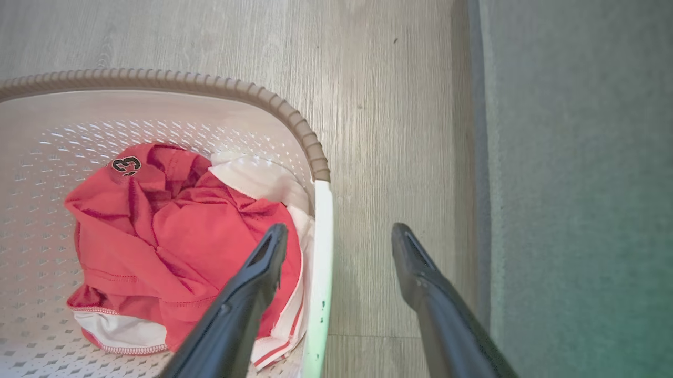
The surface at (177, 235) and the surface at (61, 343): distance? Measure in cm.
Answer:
I'd say 14.7 cm.
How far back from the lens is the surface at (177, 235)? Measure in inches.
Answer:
I'd estimate 9.6 in.
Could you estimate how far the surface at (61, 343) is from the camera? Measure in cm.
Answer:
22.8 cm, roughly.
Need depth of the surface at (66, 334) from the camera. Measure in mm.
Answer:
Approximately 234 mm.
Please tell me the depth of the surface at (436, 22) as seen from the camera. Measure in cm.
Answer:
It's about 35.2 cm away.
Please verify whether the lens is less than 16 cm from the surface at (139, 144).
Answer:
No.
